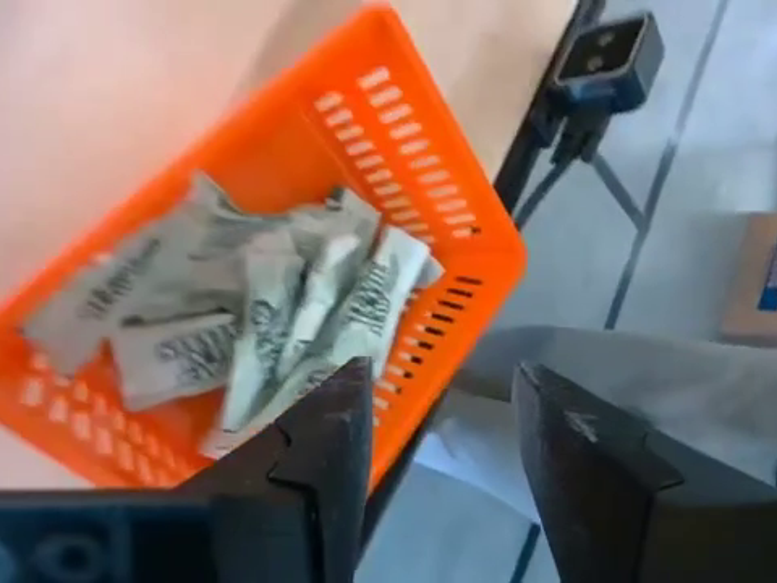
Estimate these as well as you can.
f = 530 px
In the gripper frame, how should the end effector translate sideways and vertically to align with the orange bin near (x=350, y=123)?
Left 0.03m; up 0.05m

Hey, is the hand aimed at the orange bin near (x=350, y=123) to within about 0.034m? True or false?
False

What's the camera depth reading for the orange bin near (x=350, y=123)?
About 0.20m

